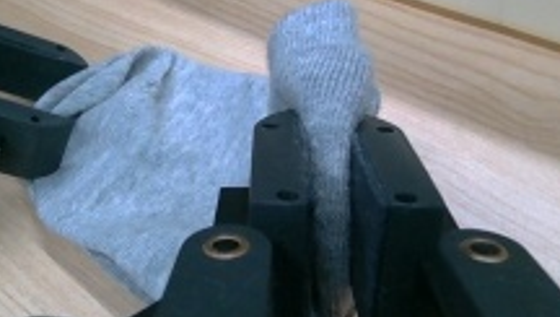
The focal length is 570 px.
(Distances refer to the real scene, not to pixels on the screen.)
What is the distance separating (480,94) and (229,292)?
13.9cm

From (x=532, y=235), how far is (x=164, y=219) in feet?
0.331

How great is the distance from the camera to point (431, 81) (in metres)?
0.186

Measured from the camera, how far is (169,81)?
19.5cm

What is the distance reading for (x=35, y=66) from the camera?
7.84 inches

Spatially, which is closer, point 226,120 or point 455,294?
point 455,294

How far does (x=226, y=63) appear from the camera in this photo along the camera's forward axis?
0.210 m

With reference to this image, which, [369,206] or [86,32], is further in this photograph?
[86,32]

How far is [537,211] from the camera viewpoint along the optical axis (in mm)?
152

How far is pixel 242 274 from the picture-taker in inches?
2.60

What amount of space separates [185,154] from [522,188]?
100 mm

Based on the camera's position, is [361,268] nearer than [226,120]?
Yes

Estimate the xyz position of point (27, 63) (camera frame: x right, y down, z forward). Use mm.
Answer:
(-90, -34, 199)

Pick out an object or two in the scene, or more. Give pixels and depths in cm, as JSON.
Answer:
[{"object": "sock", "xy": [156, 152], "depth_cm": 17.9}]

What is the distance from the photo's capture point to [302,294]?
0.079 metres

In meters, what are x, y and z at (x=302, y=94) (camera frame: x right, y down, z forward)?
(0.004, -0.012, 0.108)

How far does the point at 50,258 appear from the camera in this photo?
0.566ft

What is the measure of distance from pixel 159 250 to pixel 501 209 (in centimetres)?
9.4
